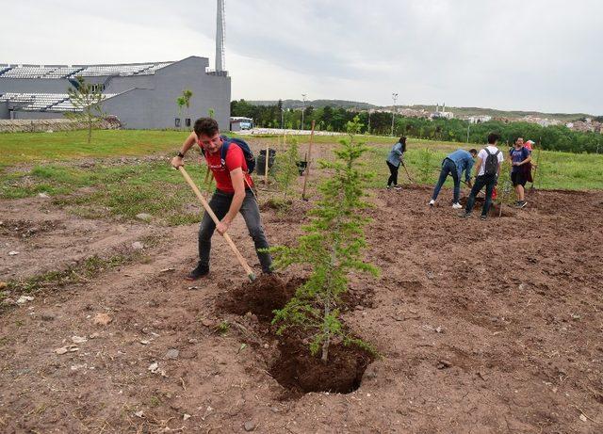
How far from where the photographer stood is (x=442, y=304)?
5.28m

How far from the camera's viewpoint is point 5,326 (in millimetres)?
4094

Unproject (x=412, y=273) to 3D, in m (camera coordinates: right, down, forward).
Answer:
(1.64, 0.84, 6.27)

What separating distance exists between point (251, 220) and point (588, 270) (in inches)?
216

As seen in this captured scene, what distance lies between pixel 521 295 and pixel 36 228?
7.73 meters

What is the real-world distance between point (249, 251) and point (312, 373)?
3.45 m

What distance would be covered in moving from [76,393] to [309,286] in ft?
6.64

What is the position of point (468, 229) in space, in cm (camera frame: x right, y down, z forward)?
(355, 26, 898)

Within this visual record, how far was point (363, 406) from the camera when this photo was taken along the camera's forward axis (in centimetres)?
336

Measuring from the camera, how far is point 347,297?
5.28m

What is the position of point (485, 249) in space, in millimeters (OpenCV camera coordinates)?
(3324, 578, 7625)

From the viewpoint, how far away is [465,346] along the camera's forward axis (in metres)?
4.30

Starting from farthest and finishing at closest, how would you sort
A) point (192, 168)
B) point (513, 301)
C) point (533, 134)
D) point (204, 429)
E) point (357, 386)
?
point (533, 134)
point (192, 168)
point (513, 301)
point (357, 386)
point (204, 429)

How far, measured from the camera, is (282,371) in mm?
3812

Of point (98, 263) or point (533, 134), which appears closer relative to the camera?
point (98, 263)

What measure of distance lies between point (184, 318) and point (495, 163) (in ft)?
25.0

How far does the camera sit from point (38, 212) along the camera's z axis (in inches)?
326

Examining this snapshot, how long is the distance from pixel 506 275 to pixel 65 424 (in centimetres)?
586

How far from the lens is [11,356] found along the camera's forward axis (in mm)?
3609

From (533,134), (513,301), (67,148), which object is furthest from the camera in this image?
(533,134)

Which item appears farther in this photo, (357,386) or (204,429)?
(357,386)

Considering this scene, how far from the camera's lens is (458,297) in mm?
5496
